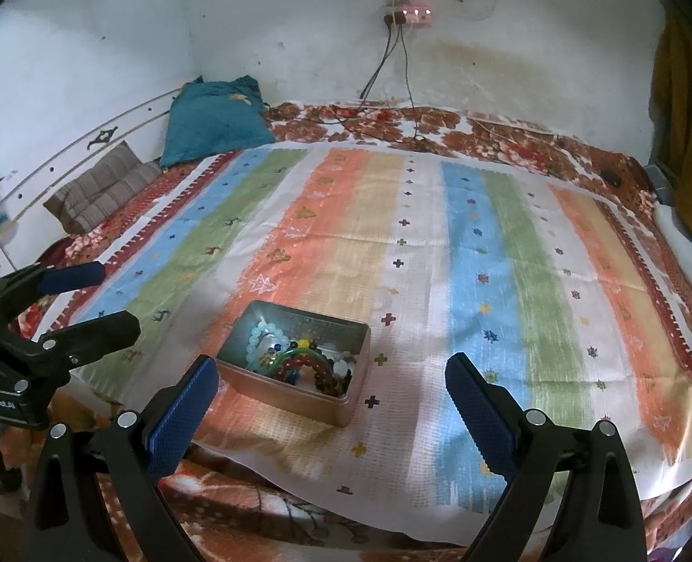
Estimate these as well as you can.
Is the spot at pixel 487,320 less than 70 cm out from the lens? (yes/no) yes
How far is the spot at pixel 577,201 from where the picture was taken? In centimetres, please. 60.8 cm
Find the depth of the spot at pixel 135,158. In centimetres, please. 74.1 cm
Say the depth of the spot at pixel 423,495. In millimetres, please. 195 mm
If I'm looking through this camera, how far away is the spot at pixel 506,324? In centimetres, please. 35.6 cm
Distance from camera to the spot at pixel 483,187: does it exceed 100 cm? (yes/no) no
